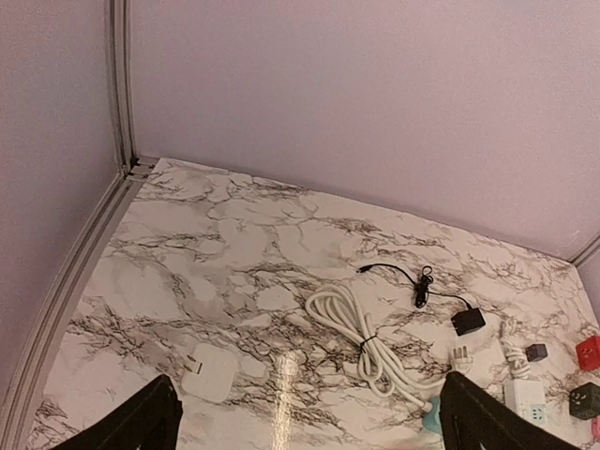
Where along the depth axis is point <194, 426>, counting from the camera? 29.2 cm
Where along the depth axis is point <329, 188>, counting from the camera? 60.6 cm
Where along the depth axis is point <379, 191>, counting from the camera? 60.1 cm
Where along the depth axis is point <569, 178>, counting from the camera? 52.1 cm
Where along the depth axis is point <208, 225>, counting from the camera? 48.1 cm
